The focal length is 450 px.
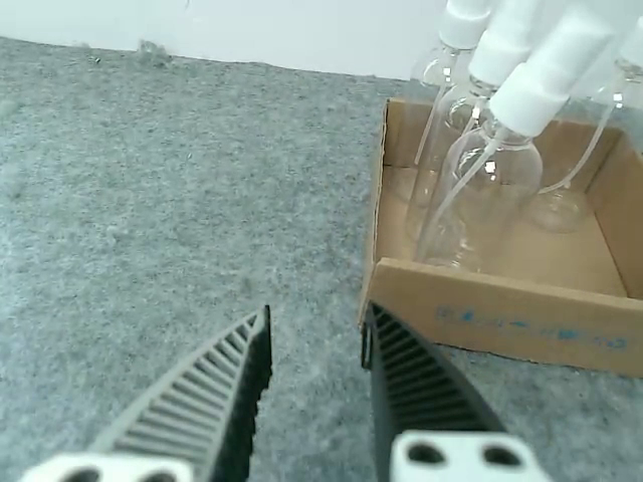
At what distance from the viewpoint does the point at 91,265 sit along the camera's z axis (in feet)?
0.963

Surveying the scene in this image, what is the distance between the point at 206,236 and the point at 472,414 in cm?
26.0

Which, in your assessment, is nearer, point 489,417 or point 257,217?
point 489,417

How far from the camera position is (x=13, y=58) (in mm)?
464

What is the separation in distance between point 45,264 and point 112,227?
0.047 meters

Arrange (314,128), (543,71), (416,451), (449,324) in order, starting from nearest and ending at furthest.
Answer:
(416,451) < (543,71) < (449,324) < (314,128)

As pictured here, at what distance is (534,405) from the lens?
24.2cm

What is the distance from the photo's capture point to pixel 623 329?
225mm

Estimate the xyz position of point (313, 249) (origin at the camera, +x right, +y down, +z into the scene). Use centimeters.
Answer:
(-0.5, 0.3, 31.6)

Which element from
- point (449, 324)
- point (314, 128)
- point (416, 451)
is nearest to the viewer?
point (416, 451)

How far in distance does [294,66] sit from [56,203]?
12.13 inches

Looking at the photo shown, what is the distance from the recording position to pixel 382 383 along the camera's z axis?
0.324ft

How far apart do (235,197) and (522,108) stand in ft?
0.710

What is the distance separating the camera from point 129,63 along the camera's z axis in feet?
1.537

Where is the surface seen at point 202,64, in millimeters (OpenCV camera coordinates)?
(-125, -190, 479)

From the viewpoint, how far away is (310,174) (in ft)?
1.222

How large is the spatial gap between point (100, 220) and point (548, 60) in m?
0.287

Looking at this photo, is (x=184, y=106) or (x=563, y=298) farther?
(x=184, y=106)

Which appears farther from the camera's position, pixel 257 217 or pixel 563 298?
pixel 257 217

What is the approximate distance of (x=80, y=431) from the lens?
219mm

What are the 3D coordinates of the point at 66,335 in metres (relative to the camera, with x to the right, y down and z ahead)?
(-0.144, 0.051, 0.258)

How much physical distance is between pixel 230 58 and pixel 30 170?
0.262m

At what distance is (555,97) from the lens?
18.1 centimetres
